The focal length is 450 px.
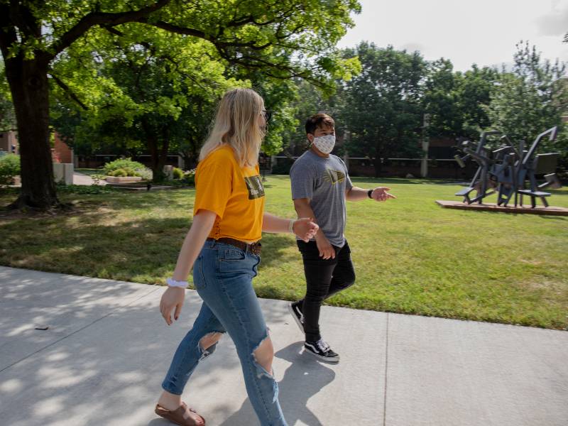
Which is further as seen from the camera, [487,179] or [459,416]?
[487,179]

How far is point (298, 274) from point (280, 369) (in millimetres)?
2710

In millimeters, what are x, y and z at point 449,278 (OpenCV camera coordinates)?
(2142, 852, 5863)

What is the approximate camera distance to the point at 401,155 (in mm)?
47844

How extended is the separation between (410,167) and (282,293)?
48250mm

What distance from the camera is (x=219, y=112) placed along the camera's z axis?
2.32 meters

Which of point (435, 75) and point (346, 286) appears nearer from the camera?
point (346, 286)

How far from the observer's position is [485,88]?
44.1 meters

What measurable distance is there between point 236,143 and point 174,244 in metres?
5.79

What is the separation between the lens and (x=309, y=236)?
2549 mm

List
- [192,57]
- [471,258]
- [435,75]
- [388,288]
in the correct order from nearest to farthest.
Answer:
[388,288], [471,258], [192,57], [435,75]

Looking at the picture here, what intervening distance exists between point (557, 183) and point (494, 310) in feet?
38.7

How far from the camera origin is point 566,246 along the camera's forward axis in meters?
8.15

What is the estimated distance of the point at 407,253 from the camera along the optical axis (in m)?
7.39

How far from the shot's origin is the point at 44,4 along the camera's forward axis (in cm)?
968

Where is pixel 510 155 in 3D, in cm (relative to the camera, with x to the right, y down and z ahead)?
(695, -177, 1384)

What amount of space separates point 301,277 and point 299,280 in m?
0.11

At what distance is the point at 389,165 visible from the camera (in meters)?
51.5

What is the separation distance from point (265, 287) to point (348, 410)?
2.61 meters

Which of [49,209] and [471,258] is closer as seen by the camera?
[471,258]

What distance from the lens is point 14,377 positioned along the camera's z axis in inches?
121

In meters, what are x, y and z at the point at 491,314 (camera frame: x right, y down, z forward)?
(2.09, 1.02, 4.54)

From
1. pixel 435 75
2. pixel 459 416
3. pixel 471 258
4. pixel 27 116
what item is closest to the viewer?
pixel 459 416
